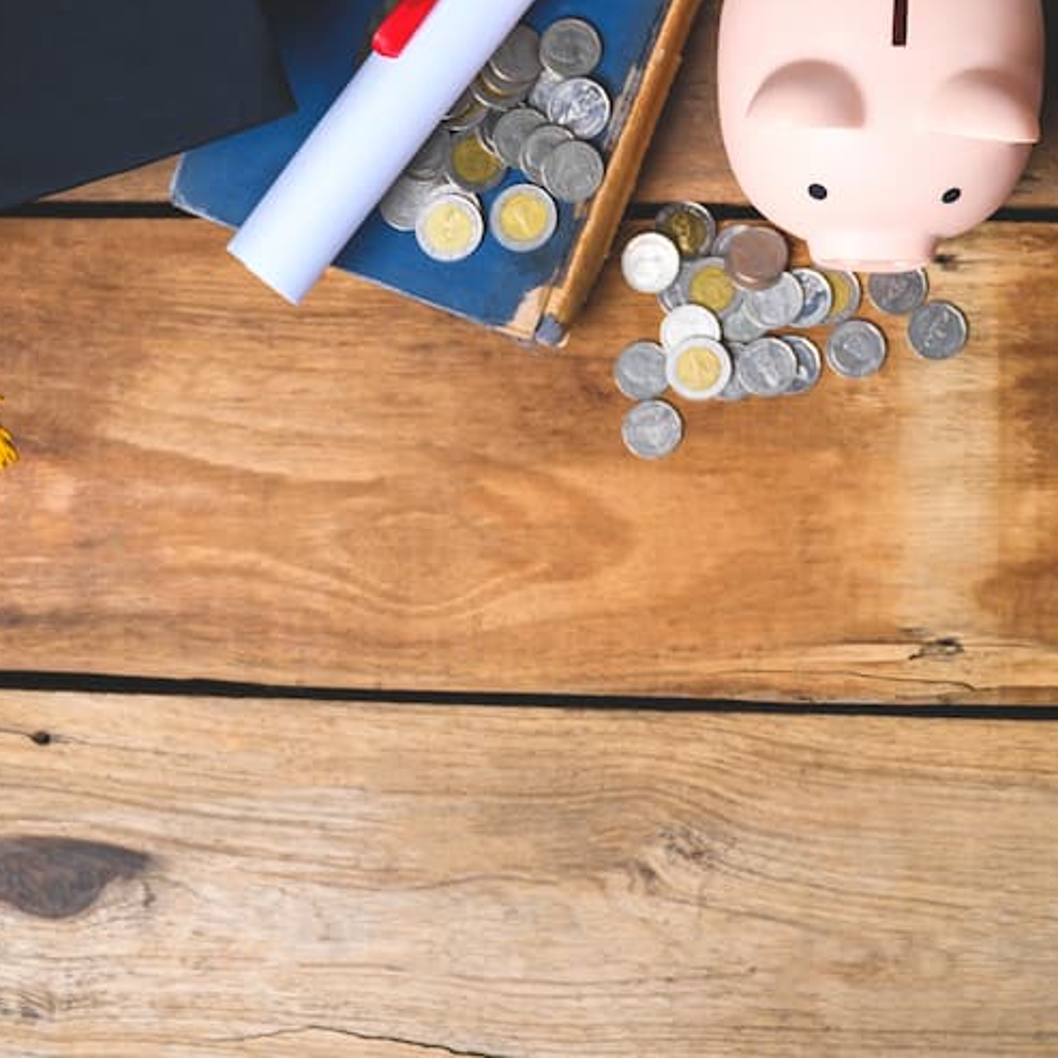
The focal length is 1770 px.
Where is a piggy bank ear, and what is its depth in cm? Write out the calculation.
Pixel: (808, 97)
Edge pixels: (752, 97), (862, 97)
Size in the image = 862 − 752 = 110 px
True size ≈ 3.8 cm
Depth = focal length × true size ÷ size in the image = 1770 × 3.8 ÷ 110 = 61.1 cm
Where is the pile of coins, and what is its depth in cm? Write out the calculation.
Pixel: (752, 320)
Edge pixels: (620, 354), (954, 307)
Size in the image = √((954 − 620)² + (354 − 307)²) = 337 px
True size ≈ 13.9 cm
Depth = focal length × true size ÷ size in the image = 1770 × 13.9 ÷ 337 = 73.0 cm
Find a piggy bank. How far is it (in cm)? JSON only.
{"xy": [881, 67], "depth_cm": 61.6}
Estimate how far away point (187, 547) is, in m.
0.755
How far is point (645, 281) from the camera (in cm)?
72.7
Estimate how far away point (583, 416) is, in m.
0.742
